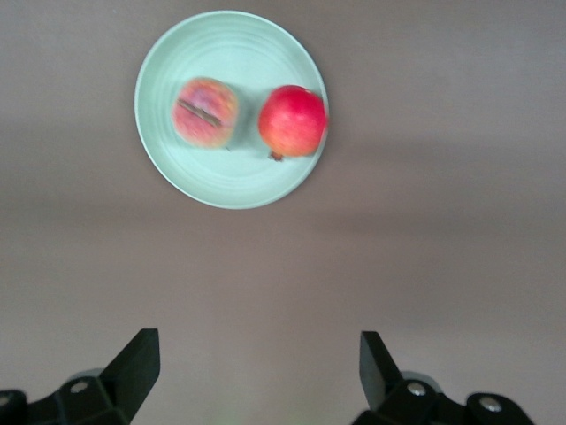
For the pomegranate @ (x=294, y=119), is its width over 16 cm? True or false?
False.
